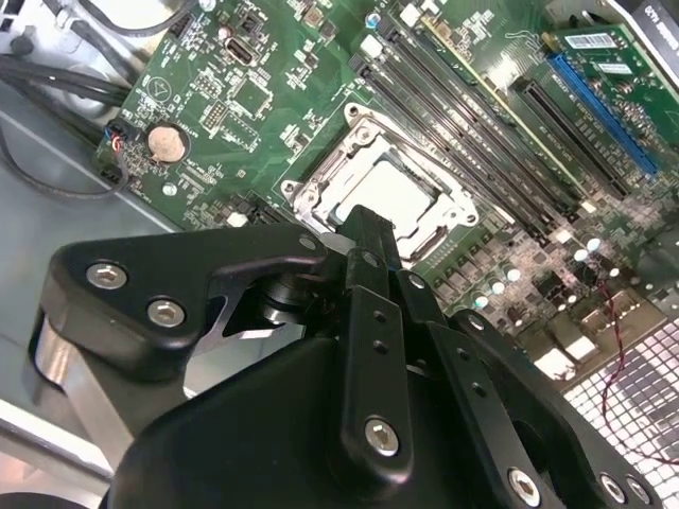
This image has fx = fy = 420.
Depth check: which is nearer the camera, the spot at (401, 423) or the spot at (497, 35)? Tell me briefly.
Closer: the spot at (401, 423)
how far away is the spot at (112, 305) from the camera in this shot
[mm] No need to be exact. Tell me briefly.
67 mm, roughly.
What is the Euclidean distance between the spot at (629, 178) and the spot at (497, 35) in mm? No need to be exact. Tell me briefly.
About 117 mm, straight-line.
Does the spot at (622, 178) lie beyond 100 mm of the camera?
yes
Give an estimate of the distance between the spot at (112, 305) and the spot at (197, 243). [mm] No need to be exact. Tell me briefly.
Around 26 mm.
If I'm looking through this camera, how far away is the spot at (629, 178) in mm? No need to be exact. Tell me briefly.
Around 243 mm.
